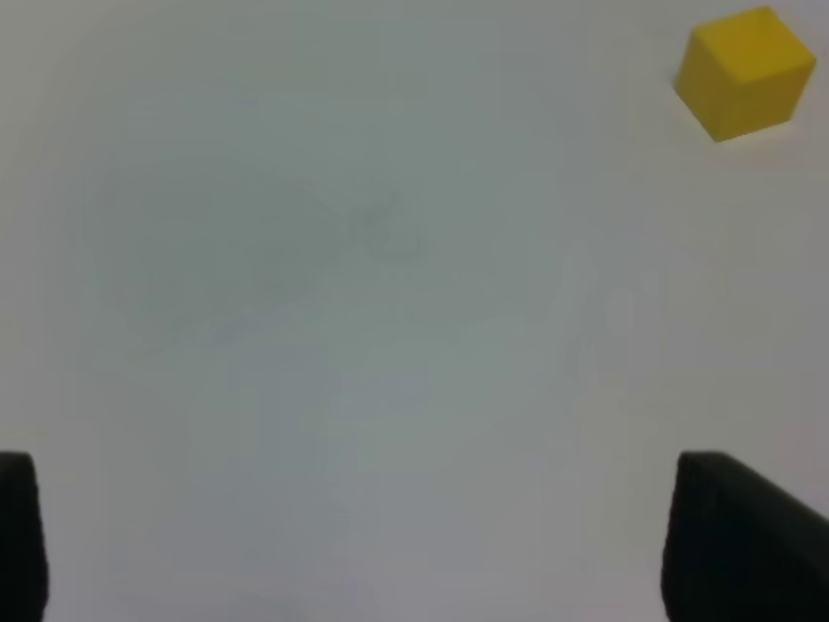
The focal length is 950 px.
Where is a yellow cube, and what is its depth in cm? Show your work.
Location: (746, 72)
Endpoints: (728, 16), (762, 129)
Size in the image = √((762 − 728)² + (129 − 16)²) = 118 px
Physical size ≈ 5.3 cm
Depth = focal length × physical size / size in the image = 950 × 5.3 / 118 = 42.7 cm
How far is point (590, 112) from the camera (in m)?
0.447
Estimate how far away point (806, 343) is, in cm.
37.2
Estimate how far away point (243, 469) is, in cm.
34.7
